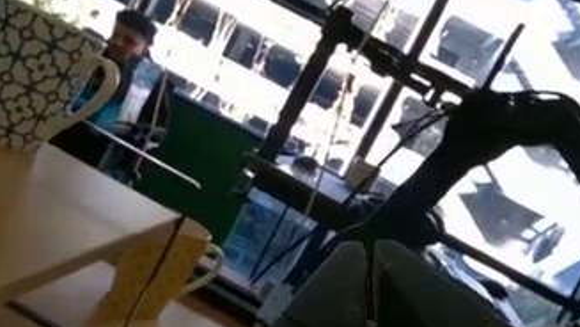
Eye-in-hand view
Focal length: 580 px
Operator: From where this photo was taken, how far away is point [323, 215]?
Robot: Approx. 1280 mm.
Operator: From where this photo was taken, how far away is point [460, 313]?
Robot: Approx. 74 mm.
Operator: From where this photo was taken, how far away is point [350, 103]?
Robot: Approx. 3039 mm.
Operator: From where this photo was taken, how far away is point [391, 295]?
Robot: Approx. 86 mm.
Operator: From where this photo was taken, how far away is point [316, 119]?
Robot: Approx. 3068 mm.
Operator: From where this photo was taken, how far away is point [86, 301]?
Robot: Approx. 611 mm.
